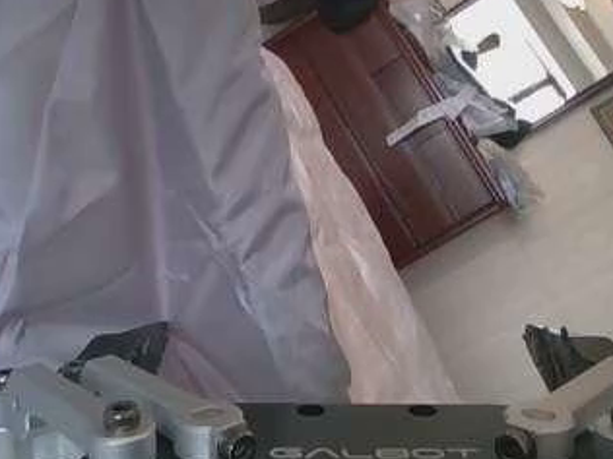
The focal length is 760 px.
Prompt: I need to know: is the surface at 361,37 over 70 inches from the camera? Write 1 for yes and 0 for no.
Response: 1

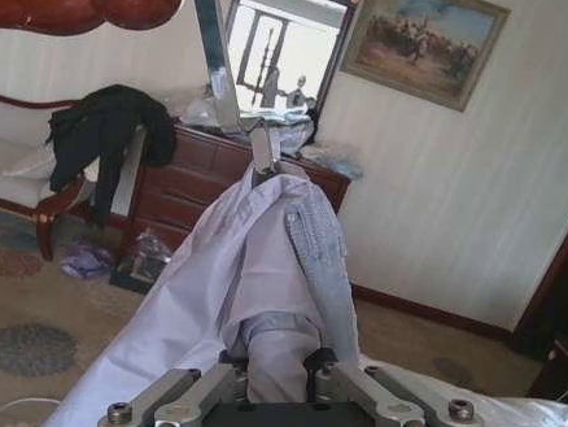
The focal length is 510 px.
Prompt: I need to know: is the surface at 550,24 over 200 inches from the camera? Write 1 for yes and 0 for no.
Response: 0

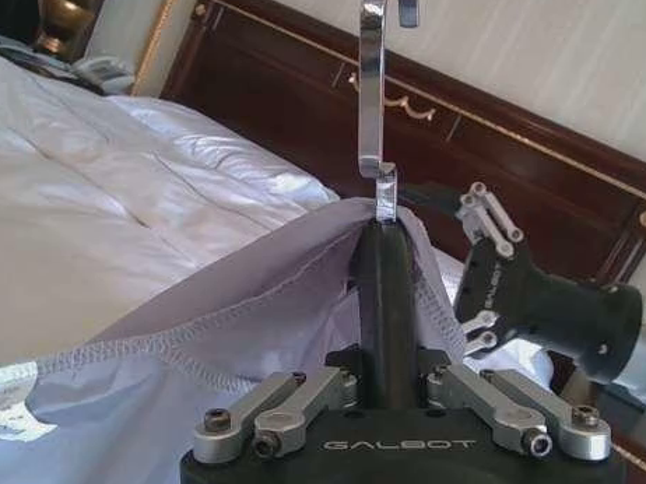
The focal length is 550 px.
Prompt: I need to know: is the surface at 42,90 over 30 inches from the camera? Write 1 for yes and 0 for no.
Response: 1

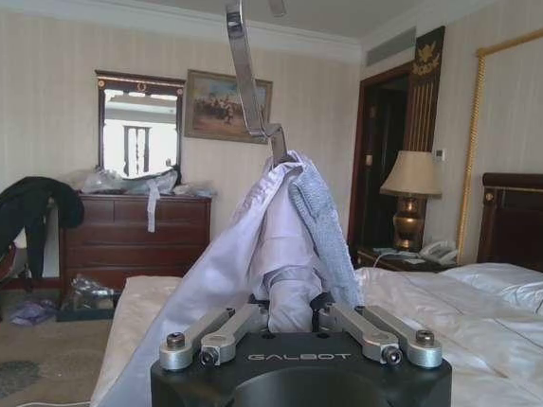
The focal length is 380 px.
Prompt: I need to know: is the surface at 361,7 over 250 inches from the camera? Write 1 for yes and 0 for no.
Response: 0

